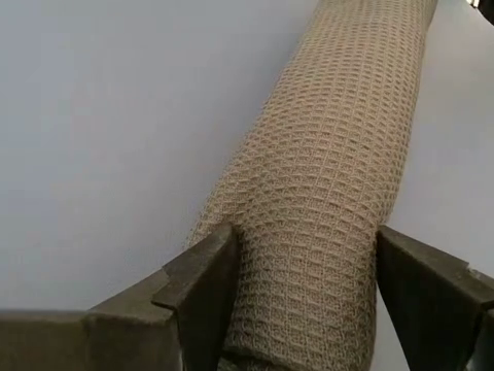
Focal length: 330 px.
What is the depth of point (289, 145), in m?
0.111
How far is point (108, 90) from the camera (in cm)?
13.3
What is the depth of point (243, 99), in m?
0.159
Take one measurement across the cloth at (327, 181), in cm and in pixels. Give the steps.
Real size: about 5.8 cm
Edge pixels: (229, 164), (395, 194)
Size in the image = sqrt((395 - 229)^2 + (194 - 164)^2) = 169 px
